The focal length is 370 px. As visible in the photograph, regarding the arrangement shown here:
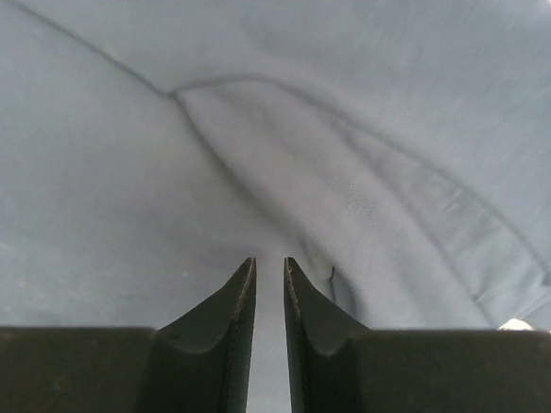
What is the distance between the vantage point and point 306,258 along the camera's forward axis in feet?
0.586

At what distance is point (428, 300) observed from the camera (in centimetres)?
18.8

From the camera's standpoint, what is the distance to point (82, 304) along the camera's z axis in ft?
0.598

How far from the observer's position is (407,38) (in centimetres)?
14.8

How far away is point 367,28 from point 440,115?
0.160 feet

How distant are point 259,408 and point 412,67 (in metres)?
0.200

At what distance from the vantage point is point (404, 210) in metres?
0.172

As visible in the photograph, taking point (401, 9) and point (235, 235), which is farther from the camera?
point (235, 235)

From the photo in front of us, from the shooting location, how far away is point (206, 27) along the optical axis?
13.9cm

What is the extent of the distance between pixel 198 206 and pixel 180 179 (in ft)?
0.048

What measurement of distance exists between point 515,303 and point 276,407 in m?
0.146

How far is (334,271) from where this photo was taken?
0.590 ft

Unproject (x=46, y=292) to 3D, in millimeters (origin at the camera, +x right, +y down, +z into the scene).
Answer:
(-112, 42, 178)

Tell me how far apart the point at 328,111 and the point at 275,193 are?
4.0cm

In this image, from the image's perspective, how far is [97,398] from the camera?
0.097ft

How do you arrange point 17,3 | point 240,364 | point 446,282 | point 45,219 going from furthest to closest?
1. point 446,282
2. point 45,219
3. point 17,3
4. point 240,364

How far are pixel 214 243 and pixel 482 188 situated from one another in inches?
5.04

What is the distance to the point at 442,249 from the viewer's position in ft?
0.594

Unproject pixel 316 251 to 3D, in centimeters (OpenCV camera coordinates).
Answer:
(1.9, 2.1, 17.5)

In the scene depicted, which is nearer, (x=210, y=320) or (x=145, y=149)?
(x=210, y=320)

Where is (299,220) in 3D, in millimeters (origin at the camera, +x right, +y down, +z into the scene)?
(10, 6, 166)

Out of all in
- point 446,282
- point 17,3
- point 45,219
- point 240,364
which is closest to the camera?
point 240,364
